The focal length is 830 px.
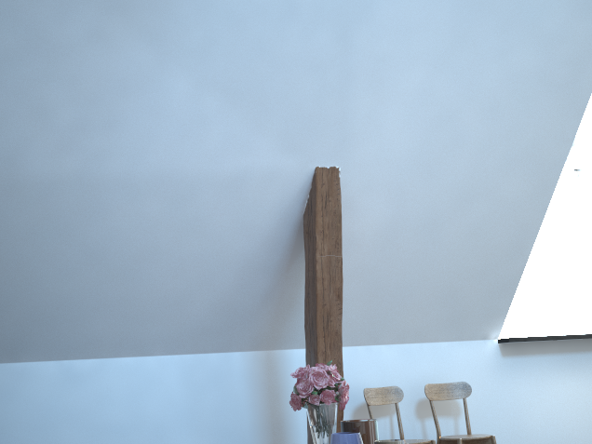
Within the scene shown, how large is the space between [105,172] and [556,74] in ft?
8.22

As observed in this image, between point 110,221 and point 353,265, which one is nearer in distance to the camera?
point 110,221

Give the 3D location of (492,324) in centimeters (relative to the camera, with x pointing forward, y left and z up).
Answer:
(546, -127, -66)

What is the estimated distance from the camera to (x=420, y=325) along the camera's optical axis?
5.24 meters

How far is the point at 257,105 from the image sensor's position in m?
4.09

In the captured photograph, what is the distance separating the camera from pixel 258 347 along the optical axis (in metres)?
4.87

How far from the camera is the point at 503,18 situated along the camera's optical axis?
434cm

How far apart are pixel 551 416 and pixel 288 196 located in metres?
2.53

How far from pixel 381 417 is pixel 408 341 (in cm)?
51

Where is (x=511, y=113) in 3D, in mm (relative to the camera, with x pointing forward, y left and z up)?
(4657, -1188, 603)

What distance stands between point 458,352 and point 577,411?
979 mm

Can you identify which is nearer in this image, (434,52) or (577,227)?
(434,52)

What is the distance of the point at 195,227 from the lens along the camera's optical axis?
4.31 m

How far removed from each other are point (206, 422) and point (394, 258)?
144 cm

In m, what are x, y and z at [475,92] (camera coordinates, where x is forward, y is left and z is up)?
(4.50, -0.96, 0.69)

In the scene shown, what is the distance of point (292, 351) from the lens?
4.97m

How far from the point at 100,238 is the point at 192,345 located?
92 centimetres

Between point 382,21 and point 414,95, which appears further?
point 414,95

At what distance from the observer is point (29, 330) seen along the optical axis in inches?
168

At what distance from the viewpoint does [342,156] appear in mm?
4414

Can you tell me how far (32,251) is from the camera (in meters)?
4.05

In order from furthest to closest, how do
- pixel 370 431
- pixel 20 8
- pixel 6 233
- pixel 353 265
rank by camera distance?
pixel 353 265
pixel 6 233
pixel 20 8
pixel 370 431

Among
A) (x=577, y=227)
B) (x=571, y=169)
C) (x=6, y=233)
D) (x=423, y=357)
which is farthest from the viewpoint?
(x=577, y=227)
